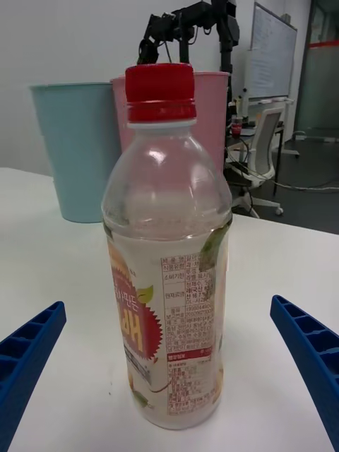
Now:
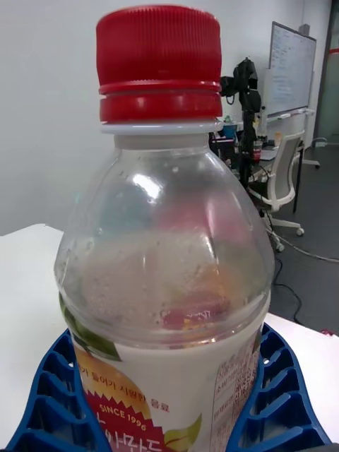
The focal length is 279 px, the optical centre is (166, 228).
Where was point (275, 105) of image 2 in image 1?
[257, 89]
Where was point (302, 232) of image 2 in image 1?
[281, 211]
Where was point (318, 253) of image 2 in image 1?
hidden
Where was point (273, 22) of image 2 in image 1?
[255, 3]
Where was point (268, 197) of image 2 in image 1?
[248, 172]
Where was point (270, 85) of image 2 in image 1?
[251, 67]
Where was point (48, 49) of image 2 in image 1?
out of view
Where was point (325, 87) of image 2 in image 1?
[305, 80]
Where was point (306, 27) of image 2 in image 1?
[287, 17]
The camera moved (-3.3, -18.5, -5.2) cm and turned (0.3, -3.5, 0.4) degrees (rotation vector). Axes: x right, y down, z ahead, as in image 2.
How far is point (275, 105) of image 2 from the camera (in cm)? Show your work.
In image 1: (257, 89)
Lens distortion: small
Without the rotation = (257, 89) rotated by (-0.3, 3.5, -0.4) degrees = (275, 87)
Parallax in y = 87 - 105 = -18 px
Pixels from centre = 87 - 228 = -141 px
Depth = (focal length · move down - pixels from centre · move ahead) / parallax = (279 · (-18.5) - (-141) · (-5.2)) / (-18) = (-5161.5 - 733.2) / (-18) = -5894.7 / (-18) = 327.5 cm
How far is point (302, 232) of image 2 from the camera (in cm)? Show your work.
In image 1: (281, 211)
Lens distortion: small
Without the rotation = (281, 211) rotated by (-0.3, 3.5, -0.4) degrees = (301, 211)
Parallax in y = 211 - 232 = -21 px
Pixels from centre = 211 - 228 = -17 px
Depth = (focal length · move down - pixels from centre · move ahead) / parallax = (279 · (-18.5) - (-17) · (-5.2)) / (-21) = (-5161.5 - 88.4) / (-21) = -5249.9 / (-21) = 250.0 cm
